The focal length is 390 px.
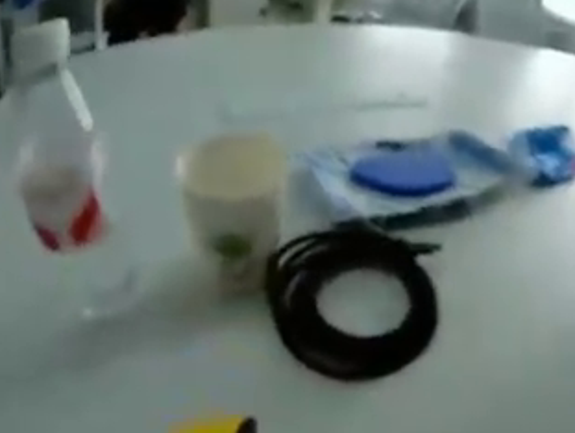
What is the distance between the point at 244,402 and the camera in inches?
7.55

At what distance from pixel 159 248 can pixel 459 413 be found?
23.2 centimetres

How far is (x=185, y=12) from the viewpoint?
91.37 inches

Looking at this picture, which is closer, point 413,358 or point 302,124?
point 413,358

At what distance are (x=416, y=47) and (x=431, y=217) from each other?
70.3cm

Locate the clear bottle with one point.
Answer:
[54, 176]

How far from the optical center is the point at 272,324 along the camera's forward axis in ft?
0.762

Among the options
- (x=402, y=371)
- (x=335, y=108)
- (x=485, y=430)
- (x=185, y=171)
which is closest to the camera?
(x=485, y=430)

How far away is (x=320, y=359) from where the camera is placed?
0.669 ft

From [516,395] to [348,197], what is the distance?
0.645 ft

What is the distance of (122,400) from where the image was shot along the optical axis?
0.191 metres

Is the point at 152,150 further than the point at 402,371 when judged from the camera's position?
Yes

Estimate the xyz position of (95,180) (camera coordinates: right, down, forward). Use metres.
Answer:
(-0.106, -0.021, 0.194)

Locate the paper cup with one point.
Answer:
(232, 195)

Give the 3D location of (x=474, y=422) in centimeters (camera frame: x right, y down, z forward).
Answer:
(9.4, 11.1, 17.1)

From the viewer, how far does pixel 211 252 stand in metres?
0.233

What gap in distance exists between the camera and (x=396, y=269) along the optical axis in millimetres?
263

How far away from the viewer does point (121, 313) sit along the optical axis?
24.0 cm

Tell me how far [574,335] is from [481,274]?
0.084 meters
